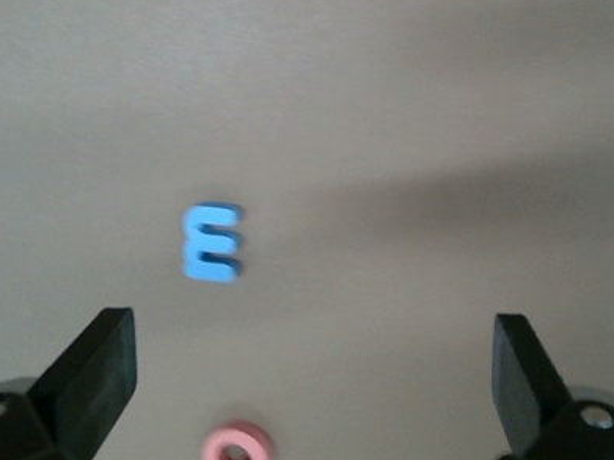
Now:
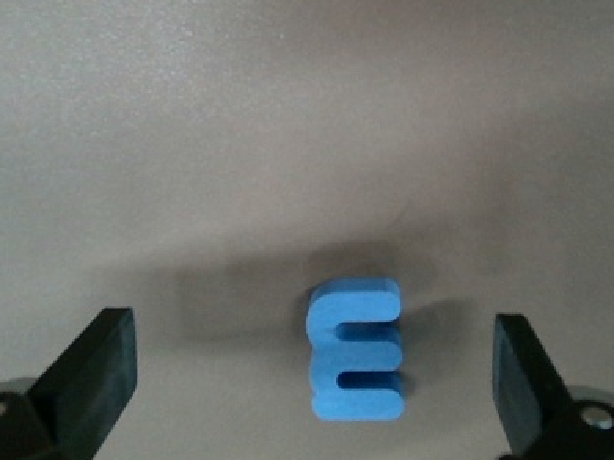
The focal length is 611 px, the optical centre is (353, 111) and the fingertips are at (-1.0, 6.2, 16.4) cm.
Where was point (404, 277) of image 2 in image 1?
[241, 203]
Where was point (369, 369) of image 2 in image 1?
[216, 252]
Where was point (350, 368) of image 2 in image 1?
[206, 249]
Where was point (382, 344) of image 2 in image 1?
[225, 239]
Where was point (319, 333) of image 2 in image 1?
[189, 228]
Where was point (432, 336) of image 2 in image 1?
[255, 239]
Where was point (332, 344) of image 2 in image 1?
[196, 234]
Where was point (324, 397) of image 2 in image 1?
[190, 264]
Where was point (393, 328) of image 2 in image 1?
[231, 231]
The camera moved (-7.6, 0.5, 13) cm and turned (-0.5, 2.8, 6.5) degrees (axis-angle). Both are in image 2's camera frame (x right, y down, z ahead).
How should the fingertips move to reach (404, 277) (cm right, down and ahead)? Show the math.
Same point in image 1: (241, 203)
Lens distortion: small
Corrected for the turn = (241, 203) rotated by (0.5, -2.8, -6.5) degrees = (221, 212)
Disparity in x = 221 - 404 = -183 px
Pixels from centre = 221 - 353 = -132 px
Depth = (focal length · move right - pixels from centre · move ahead) / disparity = (611 · (-7.6) - (-132) · 13) / (-183) = (-4643.6 - (-1716)) / (-183) = -2927.6 / (-183) = 16.0 cm
Right of the camera = (x - centre x) · depth / focal length = (404 - 353) · 16.0 / 611 = 1.3 cm
Down from the camera = (y - centre y) · depth / focal length = (277 - 111) · 16.0 / 611 = 4.3 cm
From the fingertips = (right, down, depth) - fingertips = (1.3, 4.3, 16.0) - (-1.0, 6.2, 16.4) = (2.3, -1.9, -0.4) cm
Between the fingers? no
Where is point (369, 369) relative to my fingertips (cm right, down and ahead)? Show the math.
Same point in image 1: (216, 252)
Lens distortion: small
Corrected for the turn = (216, 252) rotated by (0.5, -2.8, -6.5) degrees = (201, 264)
Disparity in x = 201 - 369 = -168 px
Pixels from centre = 201 - 353 = -152 px
Depth = (focal length · move right - pixels from centre · move ahead) / disparity = (611 · (-7.6) - (-152) · 13) / (-168) = (-4643.6 - (-1976)) / (-168) = -2667.6 / (-168) = 15.9 cm
Right of the camera = (x - centre x) · depth / focal length = (369 - 353) · 15.9 / 611 = 0.4 cm
Down from the camera = (y - centre y) · depth / focal length = (369 - 111) · 15.9 / 611 = 6.7 cm
From the fingertips = (right, down, depth) - fingertips = (0.4, 6.7, 15.9) - (-1.0, 6.2, 16.4) = (1.4, 0.5, -0.5) cm
Between the fingers? yes
